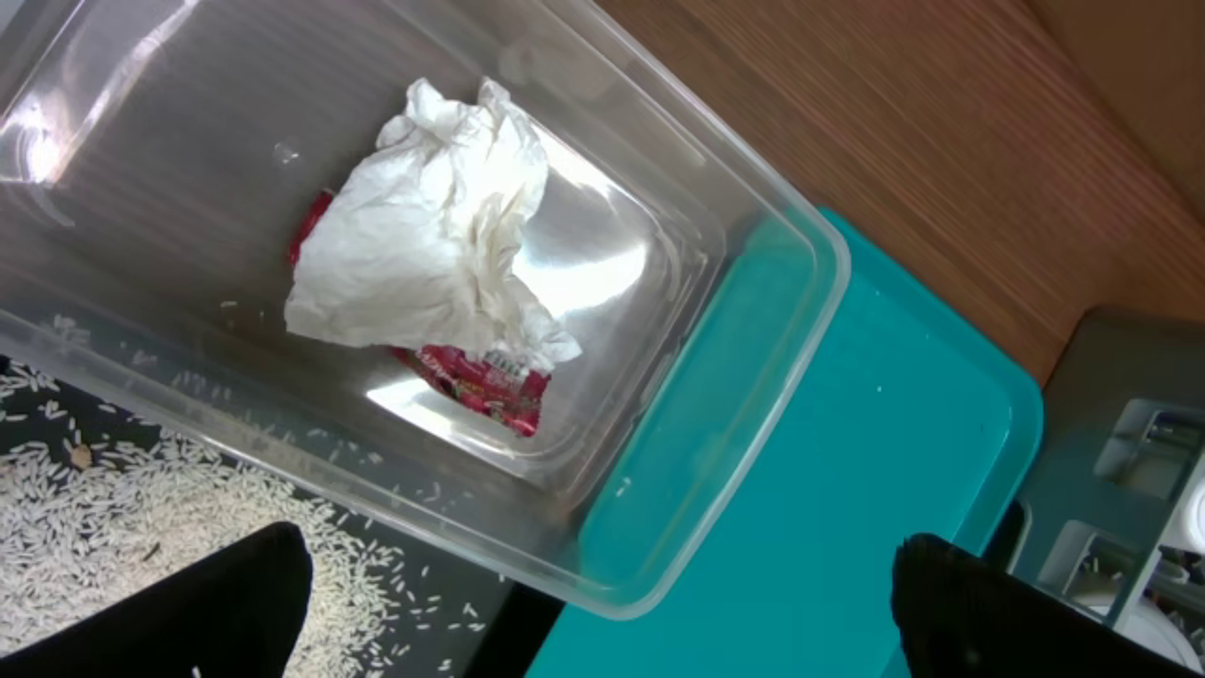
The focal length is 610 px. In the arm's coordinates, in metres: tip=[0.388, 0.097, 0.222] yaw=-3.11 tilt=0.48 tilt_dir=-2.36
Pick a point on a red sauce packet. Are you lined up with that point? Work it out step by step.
Red sauce packet: pixel (479, 377)
Where the gripper would land: (453, 362)
Offset right in the picture ≈ 0.012 m
Offset up in the picture ≈ -0.007 m
Picture right, in the arm's axes = (cos(yaw), sin(yaw)) = (cos(-3.11), sin(-3.11)) = (-1.000, -0.032)
Picture up, in the arm's axes = (-sin(yaw), cos(yaw)) = (0.032, -1.000)
Move = offset right × picture right + offset up × picture up = 0.012 × (-1.000, -0.032) + (-0.007) × (0.032, -1.000) = (-0.012, 0.007) m
Goal = tip + move = (0.388, 0.097) + (-0.012, 0.007) = (0.376, 0.104) m
Length of the move = √((-0.012)² + 0.007²) = 0.014 m
Lined up (within 0.02 m)? 0.014 < 0.02, so yes
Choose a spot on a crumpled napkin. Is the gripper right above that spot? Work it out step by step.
Crumpled napkin: pixel (443, 215)
Where the gripper would land: (453, 362)
Offset right in the picture ≈ -0.002 m
Offset up in the picture ≈ 0.062 m
Picture right, in the arm's axes = (cos(yaw), sin(yaw)) = (cos(-3.11), sin(-3.11)) = (-1.000, -0.032)
Picture up, in the arm's axes = (-sin(yaw), cos(yaw)) = (0.032, -1.000)
Move = offset right × picture right + offset up × picture up = -0.002 × (-1.000, -0.032) + 0.062 × (0.032, -1.000) = (0.004, -0.062) m
Goal = tip + move = (0.388, 0.097) + (0.004, -0.062) = (0.392, 0.035) m
Length of the move = √(0.004² + (-0.062)²) = 0.062 m
Lined up (within 0.02 m)? 0.062 ≥ 0.02, so no
